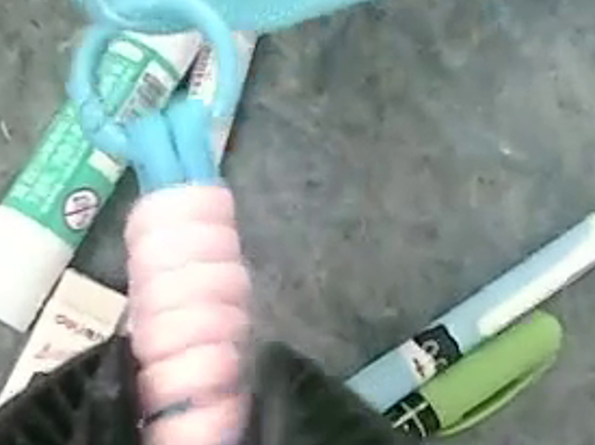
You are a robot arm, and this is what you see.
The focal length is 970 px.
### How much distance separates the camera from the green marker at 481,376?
About 240 mm.

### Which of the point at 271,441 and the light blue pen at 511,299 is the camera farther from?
The light blue pen at 511,299 is more distant.

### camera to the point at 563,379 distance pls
257 mm, roughly.

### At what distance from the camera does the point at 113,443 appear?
Depth: 120 mm.

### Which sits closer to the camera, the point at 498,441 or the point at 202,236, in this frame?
The point at 202,236, it seems.

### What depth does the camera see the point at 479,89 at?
It's about 258 mm away.

